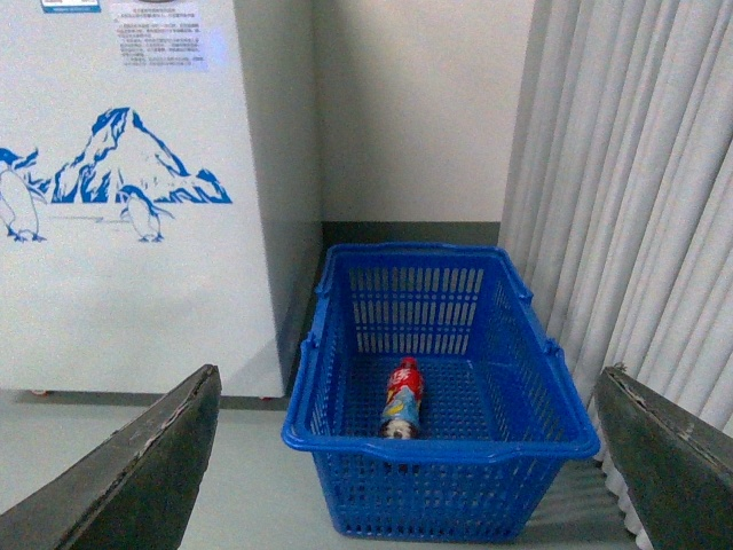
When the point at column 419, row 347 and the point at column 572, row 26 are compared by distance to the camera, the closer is the point at column 572, row 26.
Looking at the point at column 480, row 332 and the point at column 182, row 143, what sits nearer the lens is the point at column 182, row 143.
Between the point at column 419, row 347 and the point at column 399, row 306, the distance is 104 mm.
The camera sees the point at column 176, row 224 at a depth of 581 mm.
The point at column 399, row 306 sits 866 mm from the camera.
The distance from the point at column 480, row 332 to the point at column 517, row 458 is 407 mm.
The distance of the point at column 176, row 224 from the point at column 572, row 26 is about 666 mm.
